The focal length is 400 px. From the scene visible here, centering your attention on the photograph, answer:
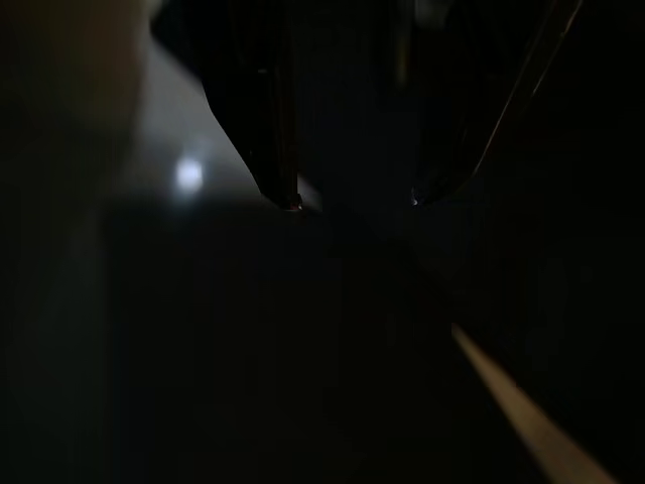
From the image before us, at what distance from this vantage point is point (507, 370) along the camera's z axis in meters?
0.831

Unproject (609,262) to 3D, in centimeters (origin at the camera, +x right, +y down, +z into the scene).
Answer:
(53.0, 2.3, 72.6)

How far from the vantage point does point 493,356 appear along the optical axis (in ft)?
2.704

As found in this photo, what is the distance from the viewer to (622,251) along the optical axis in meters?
0.718

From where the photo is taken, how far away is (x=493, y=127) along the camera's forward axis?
0.075 meters

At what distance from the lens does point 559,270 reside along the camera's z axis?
29.13 inches

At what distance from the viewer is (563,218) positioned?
708 mm

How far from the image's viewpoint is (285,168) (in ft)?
0.286

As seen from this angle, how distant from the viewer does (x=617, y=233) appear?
707 mm

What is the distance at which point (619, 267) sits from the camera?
2.386 ft

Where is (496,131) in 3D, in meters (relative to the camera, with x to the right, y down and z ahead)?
(0.034, -0.023, 0.077)
